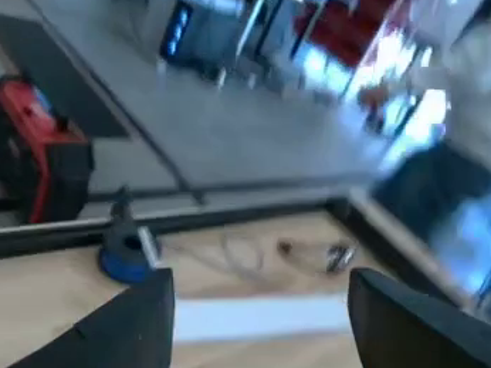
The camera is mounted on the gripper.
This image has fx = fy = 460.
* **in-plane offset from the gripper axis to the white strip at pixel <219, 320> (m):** left: 0.02, then down: 0.25
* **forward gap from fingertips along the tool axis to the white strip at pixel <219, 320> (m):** 0.37
